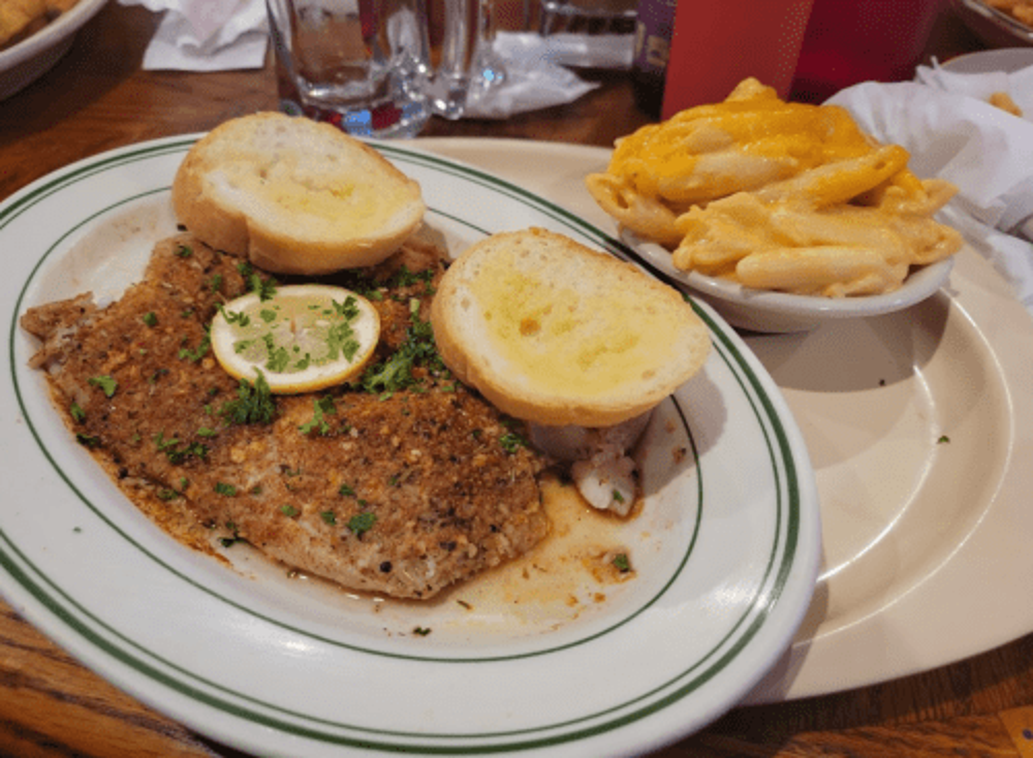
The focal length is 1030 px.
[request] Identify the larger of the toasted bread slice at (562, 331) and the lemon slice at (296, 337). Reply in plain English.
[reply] I think the toasted bread slice.
